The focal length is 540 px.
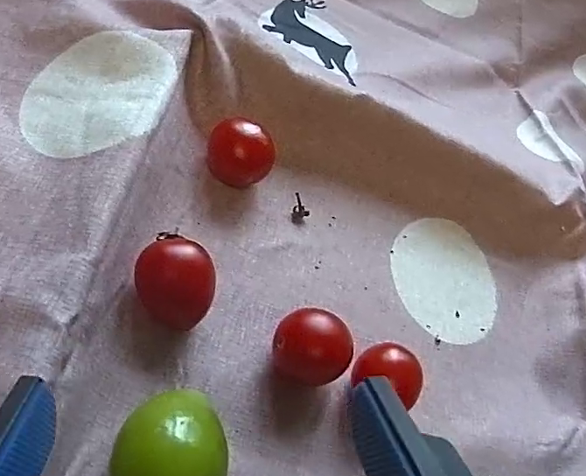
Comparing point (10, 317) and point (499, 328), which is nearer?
point (10, 317)

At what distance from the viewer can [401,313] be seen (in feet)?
0.775

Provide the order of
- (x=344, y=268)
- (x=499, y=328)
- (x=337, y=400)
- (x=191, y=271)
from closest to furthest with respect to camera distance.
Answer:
(x=191, y=271), (x=337, y=400), (x=344, y=268), (x=499, y=328)

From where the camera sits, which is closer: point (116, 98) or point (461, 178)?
point (116, 98)

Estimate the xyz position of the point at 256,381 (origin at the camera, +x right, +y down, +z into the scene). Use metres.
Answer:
(-0.012, 0.052, 0.188)

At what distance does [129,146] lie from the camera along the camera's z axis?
180 mm

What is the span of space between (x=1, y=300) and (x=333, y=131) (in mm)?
175

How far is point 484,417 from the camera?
0.221m

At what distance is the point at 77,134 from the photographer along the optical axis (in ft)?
0.611

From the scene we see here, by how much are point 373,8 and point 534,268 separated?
23.0 centimetres

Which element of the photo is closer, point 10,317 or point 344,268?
point 10,317

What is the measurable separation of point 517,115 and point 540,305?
0.581ft

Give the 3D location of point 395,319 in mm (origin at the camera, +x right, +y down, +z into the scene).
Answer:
(46, 36, 233)

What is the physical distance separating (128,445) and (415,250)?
0.572 ft

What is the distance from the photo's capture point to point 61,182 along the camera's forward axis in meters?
0.172

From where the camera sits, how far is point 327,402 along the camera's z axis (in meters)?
0.195

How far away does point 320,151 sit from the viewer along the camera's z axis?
0.260 m

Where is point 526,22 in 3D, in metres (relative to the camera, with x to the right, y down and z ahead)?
(0.229, -0.203, 0.451)

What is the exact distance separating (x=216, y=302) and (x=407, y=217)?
11.8cm

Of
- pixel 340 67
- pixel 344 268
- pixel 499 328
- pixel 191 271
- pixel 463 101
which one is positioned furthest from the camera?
pixel 463 101

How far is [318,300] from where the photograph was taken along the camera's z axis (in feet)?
0.723

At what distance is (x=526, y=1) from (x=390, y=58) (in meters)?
0.223

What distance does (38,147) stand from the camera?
18.4 cm
